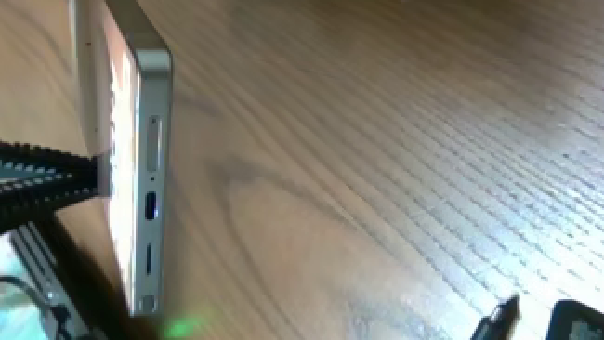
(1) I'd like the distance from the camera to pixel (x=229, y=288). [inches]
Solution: Roughly 13.7 inches.
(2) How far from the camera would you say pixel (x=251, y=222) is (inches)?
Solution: It's 12.9 inches away.
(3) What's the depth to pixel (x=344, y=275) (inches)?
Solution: Its depth is about 11.2 inches.
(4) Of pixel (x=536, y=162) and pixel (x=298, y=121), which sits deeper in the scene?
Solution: That's pixel (x=298, y=121).
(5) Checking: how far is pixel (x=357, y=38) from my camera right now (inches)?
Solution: Approximately 10.2 inches.
